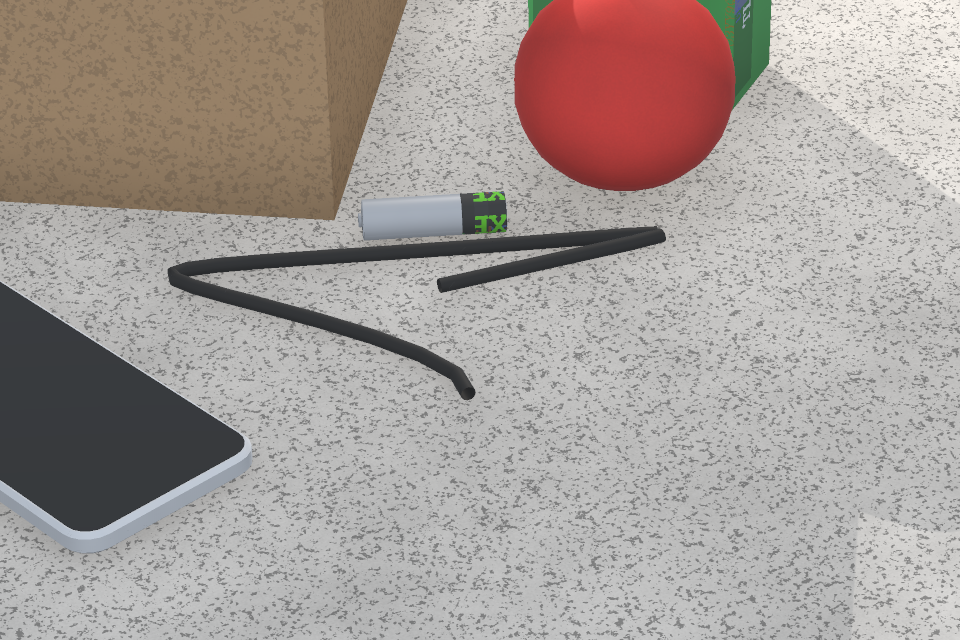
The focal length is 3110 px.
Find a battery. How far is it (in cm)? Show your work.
Pixel: (433, 215)
Edge pixels: (358, 220), (506, 211)
Span in pixels = √((506 - 358)² + (220 - 211)²) = 148 px
Physical span ≈ 5.1 cm
Distance from the camera = focal length × physical span / span in pixels = 3110 × 5.1 / 148 = 107.2 cm
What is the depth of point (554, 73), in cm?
106.9
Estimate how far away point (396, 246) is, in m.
1.069
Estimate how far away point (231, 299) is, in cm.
104.6
